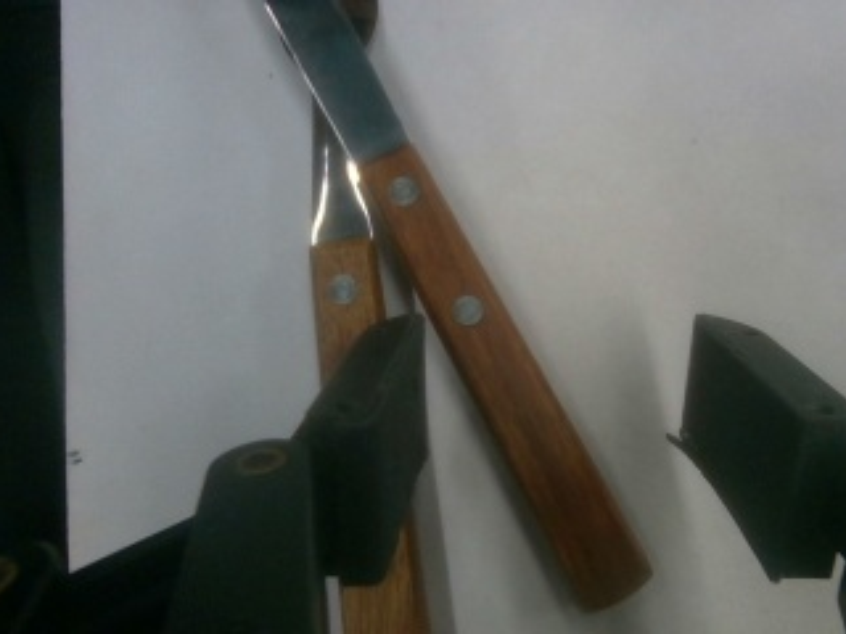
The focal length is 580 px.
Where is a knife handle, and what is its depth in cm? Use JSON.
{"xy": [588, 532], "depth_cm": 11.1}
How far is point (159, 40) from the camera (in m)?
0.135
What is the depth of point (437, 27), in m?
0.137
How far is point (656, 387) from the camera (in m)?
0.123
